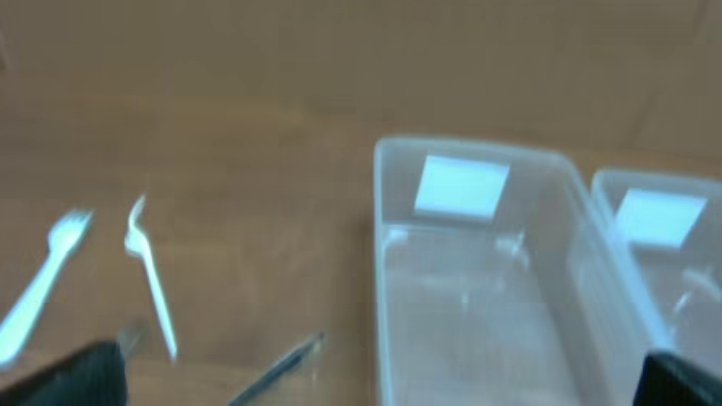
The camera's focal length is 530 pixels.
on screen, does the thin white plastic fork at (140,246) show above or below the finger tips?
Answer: In the picture, the thin white plastic fork at (140,246) is above the finger tips.
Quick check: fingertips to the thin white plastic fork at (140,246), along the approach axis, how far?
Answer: Around 0.319m to go.
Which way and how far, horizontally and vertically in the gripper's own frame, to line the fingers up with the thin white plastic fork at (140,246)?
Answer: You'd move 0.216m left and 0.184m down.
